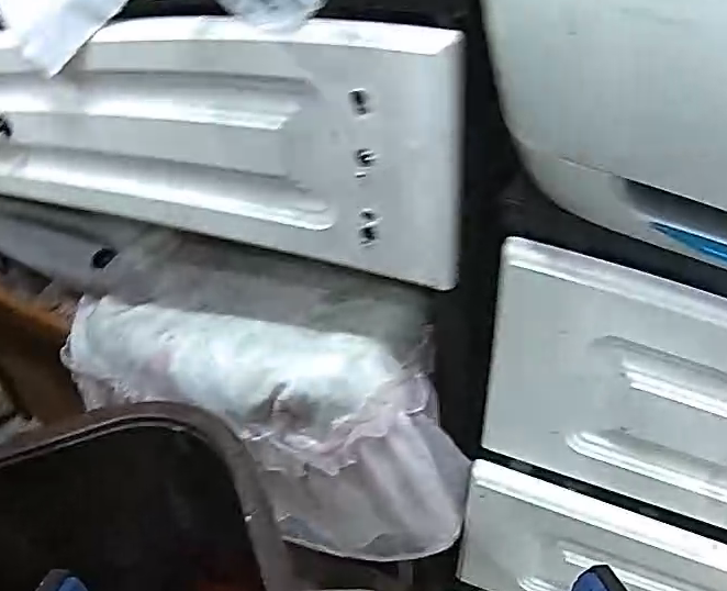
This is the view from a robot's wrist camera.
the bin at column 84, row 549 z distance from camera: 40 cm
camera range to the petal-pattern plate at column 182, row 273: no petal-pattern plate in view
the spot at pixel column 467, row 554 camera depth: 52 cm
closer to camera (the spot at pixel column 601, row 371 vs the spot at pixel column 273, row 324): the spot at pixel column 601, row 371
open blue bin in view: no
